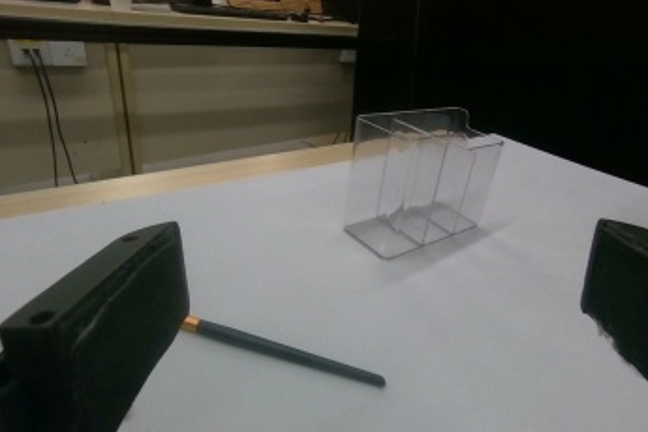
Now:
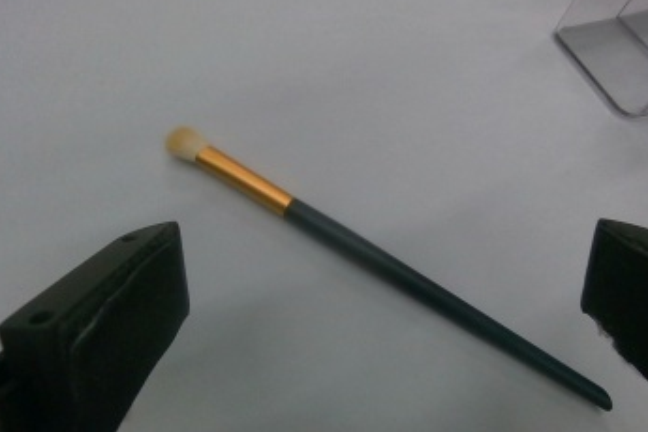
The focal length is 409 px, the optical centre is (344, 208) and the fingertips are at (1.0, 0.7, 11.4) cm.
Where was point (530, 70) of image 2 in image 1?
[333, 247]
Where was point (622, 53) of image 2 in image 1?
[381, 231]
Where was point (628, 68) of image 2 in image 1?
[385, 238]
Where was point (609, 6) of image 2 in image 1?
[369, 212]
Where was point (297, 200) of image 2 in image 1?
[203, 320]
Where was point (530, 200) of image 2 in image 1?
[337, 303]
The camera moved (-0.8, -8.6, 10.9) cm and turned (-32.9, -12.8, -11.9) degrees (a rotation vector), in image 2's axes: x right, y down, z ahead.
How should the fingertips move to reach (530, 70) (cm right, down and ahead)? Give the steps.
In image 1: (333, 247)
Lens distortion: small
Without the rotation = (333, 247) rotated by (32.9, 12.8, 11.9) degrees = (450, 2)
Shift in x = 450 − 530 = -80 px
Pixels from centre = 450 − 344 = 106 px
Depth = (focal length × move right − pixels from centre × move ahead) / shift = (409 × (-0.8) − 106 × 10.9) / (-80) = (-327.2 − 1155.4) / (-80) = -1482.6 / (-80) = 18.5 cm
Right of the camera = (x − centre x) × depth / focal length = (530 − 344) × 18.5 / 409 = 8.4 cm
Down from the camera = (y − centre y) × depth / focal length = (70 − 208) × 18.5 / 409 = -6.2 cm
From the fingertips = (right, down, depth) − fingertips = (8.4, -6.2, 18.5) − (1.0, 0.7, 11.4) = (7.4, -6.9, 7.1) cm
Between the fingers? no
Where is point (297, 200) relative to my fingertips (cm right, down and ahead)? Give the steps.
In image 1: (203, 320)
Lens distortion: small
Without the rotation = (203, 320) rotated by (32.9, 12.8, 11.9) degrees = (304, 58)
Shift in y = 58 − 200 = -142 px
Pixels from centre = 58 − 208 = -150 px
Depth = (focal length × move down − pixels from centre × move ahead) / shift = (409 × (-8.6) − (-150) × 10.9) / (-142) = (-3517.4 − (-1635)) / (-142) = -1882.4 / (-142) = 13.3 cm
Right of the camera = (x − centre x) × depth / focal length = (297 − 344) × 13.3 / 409 = -1.5 cm
Down from the camera = (y − centre y) × depth / focal length = (200 − 208) × 13.3 / 409 = -0.3 cm
From the fingertips = (right, down, depth) − fingertips = (-1.5, -0.3, 13.3) − (1.0, 0.7, 11.4) = (-2.5, -1.0, 1.9) cm
Between the fingers? no
